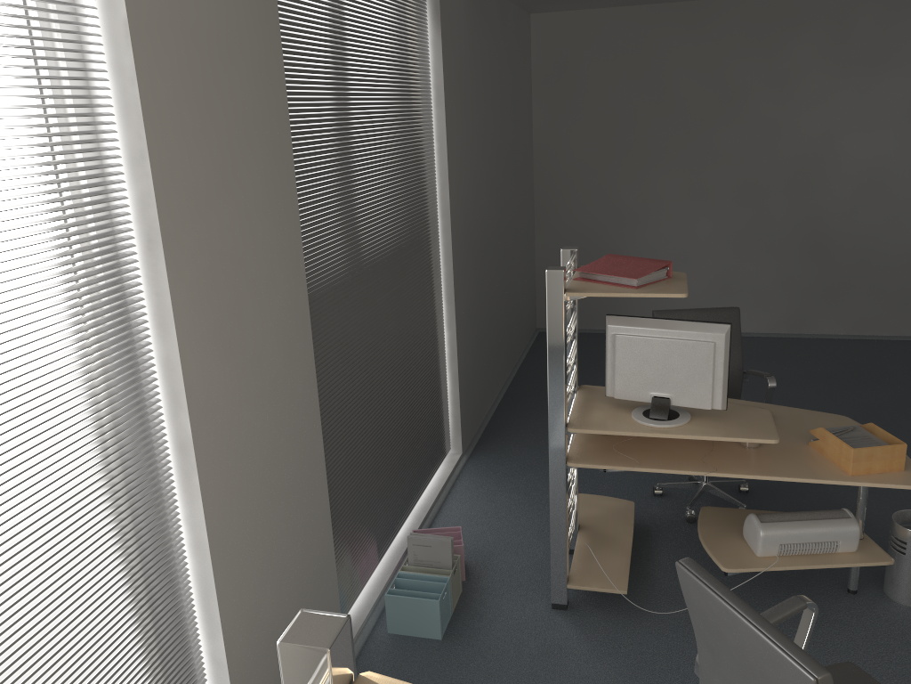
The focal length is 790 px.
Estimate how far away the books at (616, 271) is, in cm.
332.7
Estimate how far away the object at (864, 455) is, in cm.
326.6
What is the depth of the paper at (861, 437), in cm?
325.6
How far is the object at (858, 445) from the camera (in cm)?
325.0
